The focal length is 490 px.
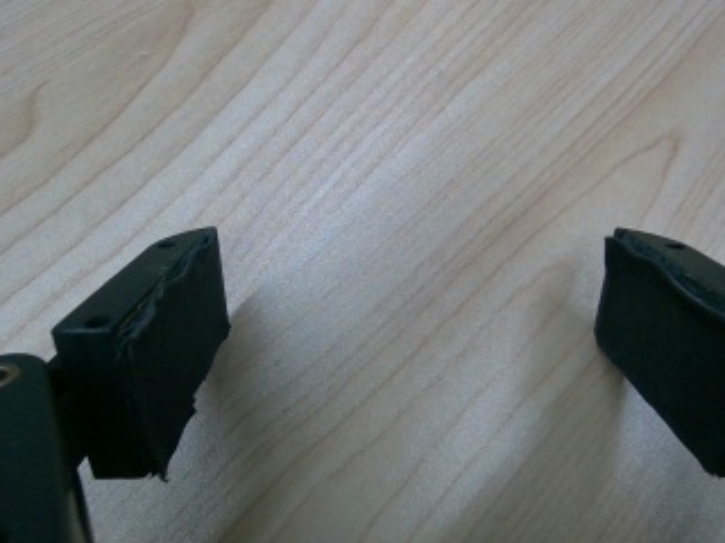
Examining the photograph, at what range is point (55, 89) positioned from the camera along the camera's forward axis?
0.131m

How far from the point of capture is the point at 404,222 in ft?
0.368

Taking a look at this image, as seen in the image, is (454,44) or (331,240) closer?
(331,240)

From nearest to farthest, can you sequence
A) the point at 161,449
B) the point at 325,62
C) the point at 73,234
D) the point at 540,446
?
the point at 161,449, the point at 540,446, the point at 73,234, the point at 325,62

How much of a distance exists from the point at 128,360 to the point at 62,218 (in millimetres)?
70

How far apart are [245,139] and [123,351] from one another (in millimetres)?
75

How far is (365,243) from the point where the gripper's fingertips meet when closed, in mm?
8

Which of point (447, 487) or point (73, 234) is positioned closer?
point (447, 487)

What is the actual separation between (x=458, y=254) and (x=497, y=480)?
0.153ft

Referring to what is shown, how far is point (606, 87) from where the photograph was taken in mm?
128

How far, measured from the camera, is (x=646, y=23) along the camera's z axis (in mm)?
138

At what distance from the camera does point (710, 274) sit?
0.236 feet

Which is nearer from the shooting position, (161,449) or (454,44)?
(161,449)

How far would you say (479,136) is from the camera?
0.122m

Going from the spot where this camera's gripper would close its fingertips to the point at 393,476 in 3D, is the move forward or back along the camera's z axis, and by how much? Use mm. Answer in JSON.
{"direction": "back", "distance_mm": 18}

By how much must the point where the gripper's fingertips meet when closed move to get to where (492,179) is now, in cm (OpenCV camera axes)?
(2.3, -1.7, 0.9)

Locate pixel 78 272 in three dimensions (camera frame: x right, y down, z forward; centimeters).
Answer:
(-6.2, 0.0, 10.9)

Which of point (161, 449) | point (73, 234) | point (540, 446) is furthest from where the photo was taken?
point (73, 234)

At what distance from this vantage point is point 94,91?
0.429ft

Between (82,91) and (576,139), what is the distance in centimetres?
12.8

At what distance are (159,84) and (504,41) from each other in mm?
95

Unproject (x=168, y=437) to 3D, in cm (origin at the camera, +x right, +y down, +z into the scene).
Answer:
(-2.7, 2.4, 7.1)

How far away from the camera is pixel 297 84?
13.1cm

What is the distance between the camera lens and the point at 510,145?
121mm

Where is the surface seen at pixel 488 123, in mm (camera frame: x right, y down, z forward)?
(32, -38, 124)

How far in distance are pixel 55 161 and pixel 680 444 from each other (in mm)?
151

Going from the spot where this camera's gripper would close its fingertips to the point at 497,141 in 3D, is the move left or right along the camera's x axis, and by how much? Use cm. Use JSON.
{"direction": "right", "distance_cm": 2.5}
